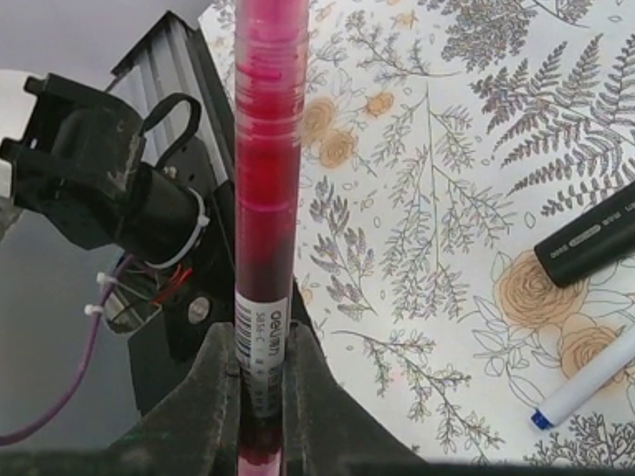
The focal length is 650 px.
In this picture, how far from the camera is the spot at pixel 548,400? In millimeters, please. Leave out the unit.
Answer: 267
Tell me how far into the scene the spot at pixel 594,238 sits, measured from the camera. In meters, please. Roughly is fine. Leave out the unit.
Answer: 0.28
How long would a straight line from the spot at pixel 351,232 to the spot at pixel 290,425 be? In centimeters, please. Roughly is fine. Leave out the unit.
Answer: 30
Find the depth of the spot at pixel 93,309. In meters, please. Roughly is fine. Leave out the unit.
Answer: 0.51
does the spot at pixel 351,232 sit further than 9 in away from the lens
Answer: Yes.
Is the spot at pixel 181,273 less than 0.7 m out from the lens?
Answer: Yes.
